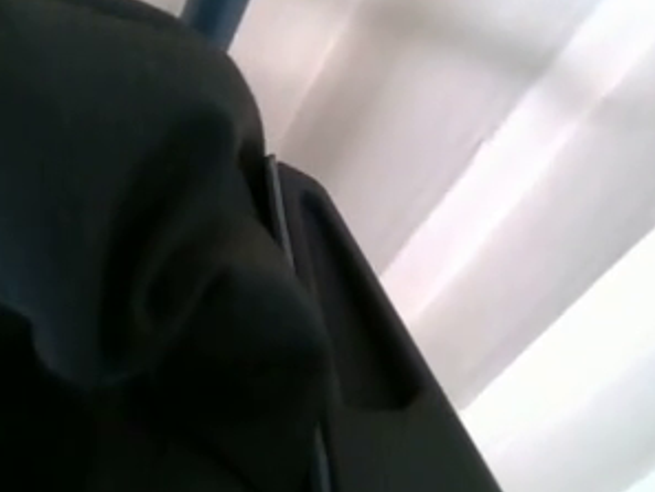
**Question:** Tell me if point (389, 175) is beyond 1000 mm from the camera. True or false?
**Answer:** False.

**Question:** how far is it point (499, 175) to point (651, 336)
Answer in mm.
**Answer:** About 217 mm, straight-line.

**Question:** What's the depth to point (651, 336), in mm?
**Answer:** Around 668 mm.

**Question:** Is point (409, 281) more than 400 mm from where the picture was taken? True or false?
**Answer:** True.

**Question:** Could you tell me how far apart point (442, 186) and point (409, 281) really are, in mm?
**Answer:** Close to 105 mm.

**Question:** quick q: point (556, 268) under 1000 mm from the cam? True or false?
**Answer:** True.

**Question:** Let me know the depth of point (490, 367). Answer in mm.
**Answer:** Depth: 721 mm.

